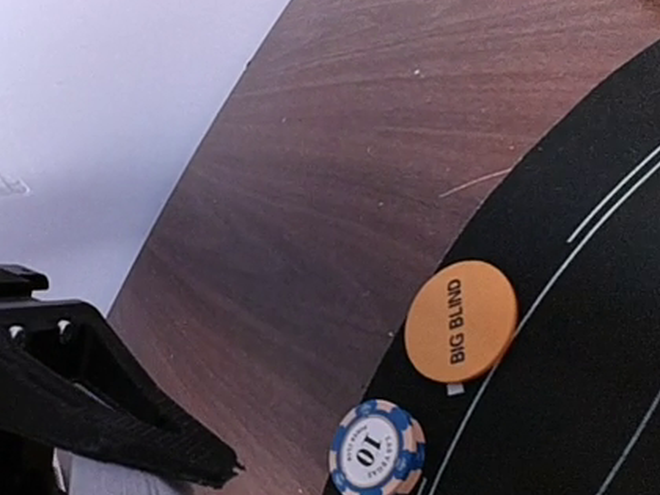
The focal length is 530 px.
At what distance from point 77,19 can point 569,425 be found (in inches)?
21.44

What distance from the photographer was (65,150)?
0.498 m

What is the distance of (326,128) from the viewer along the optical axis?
34.6 cm

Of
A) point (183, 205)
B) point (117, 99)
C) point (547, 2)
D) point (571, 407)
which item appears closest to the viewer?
point (571, 407)

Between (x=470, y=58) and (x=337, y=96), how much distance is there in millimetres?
111

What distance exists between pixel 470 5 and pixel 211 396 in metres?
0.280

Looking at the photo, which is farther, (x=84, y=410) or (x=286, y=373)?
(x=286, y=373)

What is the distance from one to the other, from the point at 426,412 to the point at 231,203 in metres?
0.255

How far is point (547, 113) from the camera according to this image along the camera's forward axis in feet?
0.705

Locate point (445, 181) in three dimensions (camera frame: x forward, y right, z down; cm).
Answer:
(24.3, 5.4, -3.1)

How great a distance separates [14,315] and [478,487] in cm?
15.2

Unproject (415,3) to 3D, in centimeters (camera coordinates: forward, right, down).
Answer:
(34.0, 6.0, -16.8)

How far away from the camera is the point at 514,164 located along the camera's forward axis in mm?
217

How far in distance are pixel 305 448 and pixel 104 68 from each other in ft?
1.451

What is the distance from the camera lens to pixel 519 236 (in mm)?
197

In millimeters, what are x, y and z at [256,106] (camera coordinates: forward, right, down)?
(452, -63, -124)

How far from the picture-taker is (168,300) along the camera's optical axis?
1.323ft

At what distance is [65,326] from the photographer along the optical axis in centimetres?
14.2

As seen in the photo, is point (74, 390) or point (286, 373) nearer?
point (74, 390)

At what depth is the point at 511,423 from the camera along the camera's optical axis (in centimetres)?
16.3

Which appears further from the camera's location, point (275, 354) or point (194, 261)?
point (194, 261)

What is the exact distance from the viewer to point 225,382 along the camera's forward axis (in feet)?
0.973

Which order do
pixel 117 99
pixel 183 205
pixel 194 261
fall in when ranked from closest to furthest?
pixel 194 261 < pixel 183 205 < pixel 117 99
